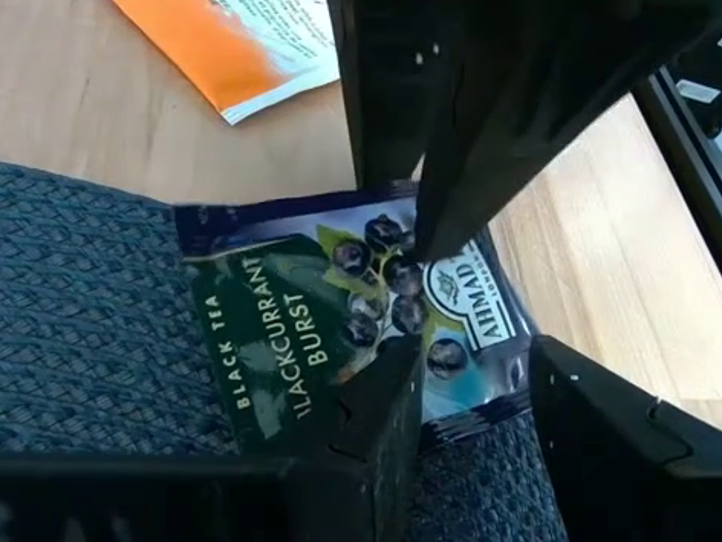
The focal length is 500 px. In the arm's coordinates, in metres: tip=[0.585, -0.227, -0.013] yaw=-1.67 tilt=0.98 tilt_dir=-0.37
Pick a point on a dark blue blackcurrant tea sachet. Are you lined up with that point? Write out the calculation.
Dark blue blackcurrant tea sachet: pixel (335, 322)
Spot straight below the gripper: (448, 370)
Gap right in the image ≈ -0.026 m
Gap up in the image ≈ 0.010 m
Image right, in the arm's axes = (cos(yaw), sin(yaw)) = (cos(-1.67), sin(-1.67)) = (-0.099, -0.995)
Image up, in the arm's axes = (-sin(yaw), cos(yaw)) = (0.995, -0.099)
Move = gap right × image right + gap up × image up = -0.026 × (-0.099, -0.995) + 0.010 × (0.995, -0.099) = (0.013, 0.025) m
New position = tip + move = (0.585, -0.227) + (0.013, 0.025) = (0.598, -0.202) m
Distance to move = √(0.013² + 0.025²) = 0.028 m
Lined up (within 0.02 m)? 0.028 ≥ 0.02, so no
